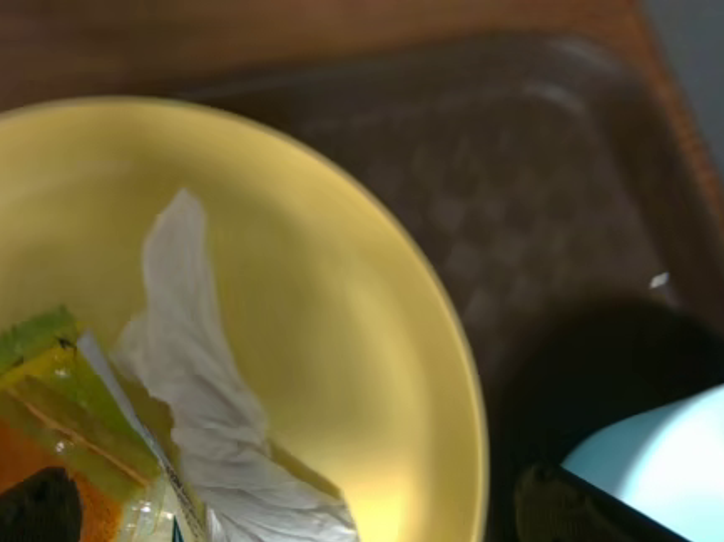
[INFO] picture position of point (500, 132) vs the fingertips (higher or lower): higher
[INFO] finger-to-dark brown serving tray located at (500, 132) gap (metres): 0.155
